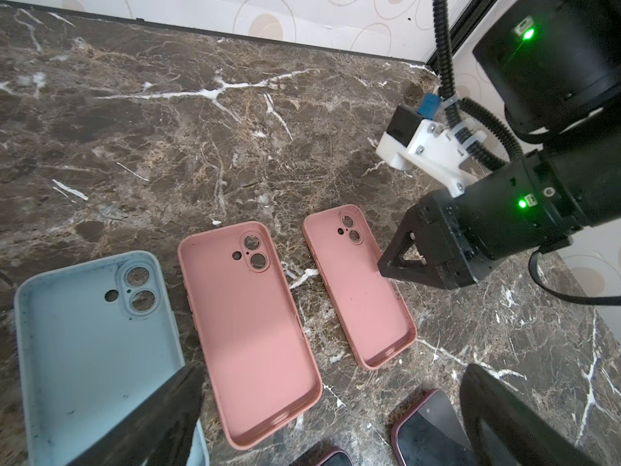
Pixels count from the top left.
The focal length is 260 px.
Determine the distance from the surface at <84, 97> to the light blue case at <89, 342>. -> I get 0.200 m.
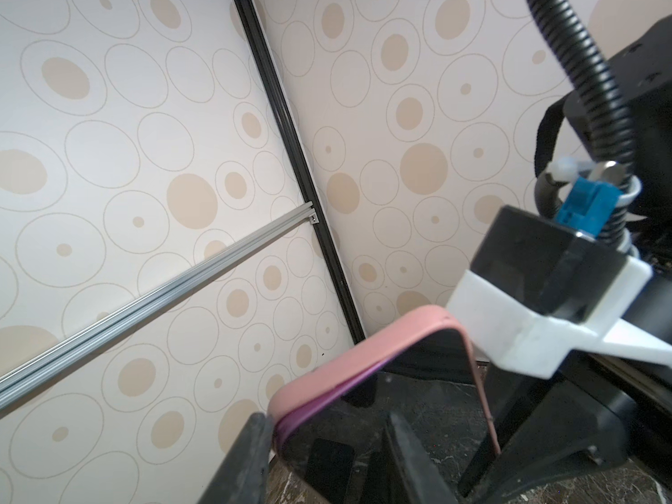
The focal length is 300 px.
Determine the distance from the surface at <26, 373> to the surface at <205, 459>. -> I get 0.345 m.
